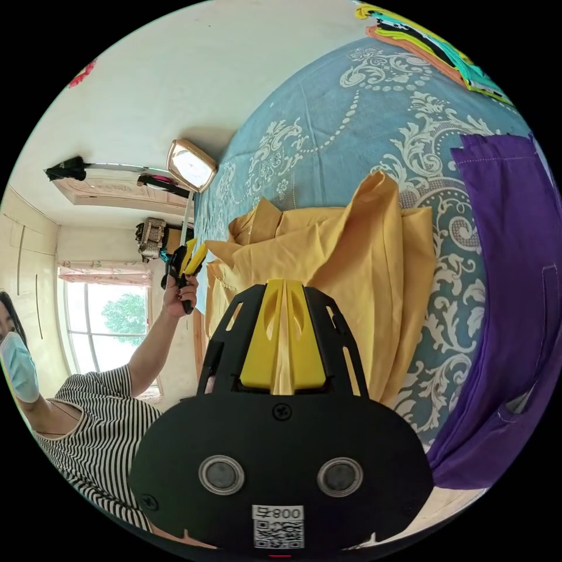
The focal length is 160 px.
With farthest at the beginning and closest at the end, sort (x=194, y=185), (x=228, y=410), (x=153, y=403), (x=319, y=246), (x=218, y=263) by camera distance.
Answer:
(x=153, y=403)
(x=194, y=185)
(x=218, y=263)
(x=319, y=246)
(x=228, y=410)

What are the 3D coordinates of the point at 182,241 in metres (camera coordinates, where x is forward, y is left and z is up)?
(1.174, 0.795, 0.362)

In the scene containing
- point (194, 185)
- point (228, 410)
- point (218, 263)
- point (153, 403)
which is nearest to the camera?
point (228, 410)

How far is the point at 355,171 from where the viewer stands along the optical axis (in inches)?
7.94

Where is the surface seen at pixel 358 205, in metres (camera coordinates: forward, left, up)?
(0.164, -0.089, 0.093)

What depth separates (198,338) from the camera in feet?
11.12

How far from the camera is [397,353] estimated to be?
0.450 ft

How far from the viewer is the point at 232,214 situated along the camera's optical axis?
58.9 cm

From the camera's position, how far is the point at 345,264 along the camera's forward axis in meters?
0.20

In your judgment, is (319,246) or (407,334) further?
(319,246)

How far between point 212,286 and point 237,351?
2.103 ft

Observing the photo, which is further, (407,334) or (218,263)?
(218,263)

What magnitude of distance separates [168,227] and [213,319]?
9.399ft

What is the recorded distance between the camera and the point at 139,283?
2.55 m

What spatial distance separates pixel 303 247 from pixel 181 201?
227.2cm

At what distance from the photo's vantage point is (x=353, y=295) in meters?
0.18

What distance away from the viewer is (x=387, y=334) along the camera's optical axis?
0.465ft

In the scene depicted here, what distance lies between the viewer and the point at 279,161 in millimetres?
364

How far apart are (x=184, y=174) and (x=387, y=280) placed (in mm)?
1460

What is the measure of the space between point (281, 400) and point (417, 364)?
178 millimetres

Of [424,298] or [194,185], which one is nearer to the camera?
[424,298]

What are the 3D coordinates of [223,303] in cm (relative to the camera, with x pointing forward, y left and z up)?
(54.5, 19.6, -6.0)

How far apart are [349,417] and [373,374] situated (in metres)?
0.13
